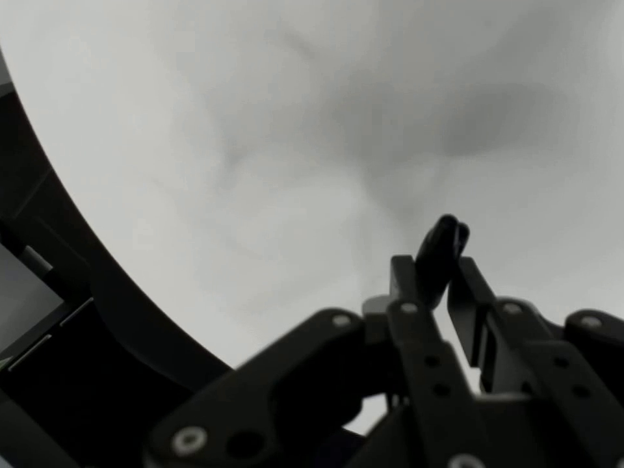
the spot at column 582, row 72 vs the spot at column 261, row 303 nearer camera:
spot at column 582, row 72
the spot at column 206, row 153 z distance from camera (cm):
30
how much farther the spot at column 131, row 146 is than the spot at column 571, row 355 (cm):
21
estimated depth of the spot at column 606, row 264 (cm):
26
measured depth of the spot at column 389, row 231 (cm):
29
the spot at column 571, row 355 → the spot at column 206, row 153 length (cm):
25
